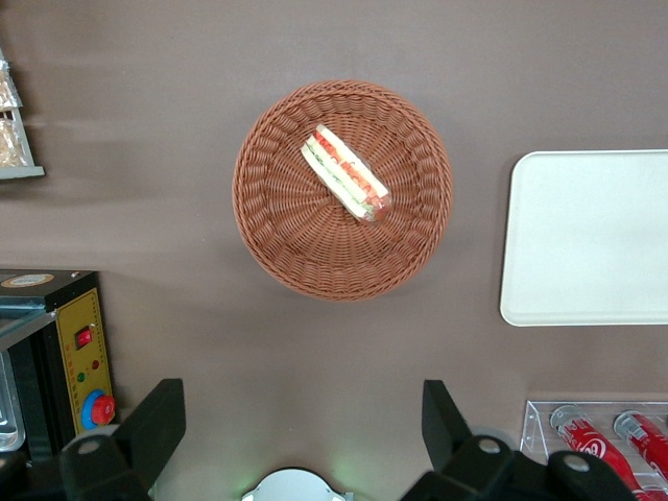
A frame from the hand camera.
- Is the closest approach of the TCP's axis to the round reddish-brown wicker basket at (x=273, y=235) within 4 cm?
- no
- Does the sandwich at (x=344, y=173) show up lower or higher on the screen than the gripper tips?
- higher
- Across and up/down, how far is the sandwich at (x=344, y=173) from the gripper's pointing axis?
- right by 0.9 in, up by 3.8 in
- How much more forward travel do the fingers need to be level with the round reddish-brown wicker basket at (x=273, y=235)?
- roughly 17.3 in
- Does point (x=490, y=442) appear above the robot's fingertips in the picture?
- no
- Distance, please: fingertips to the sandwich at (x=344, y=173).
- roughly 14.3 in
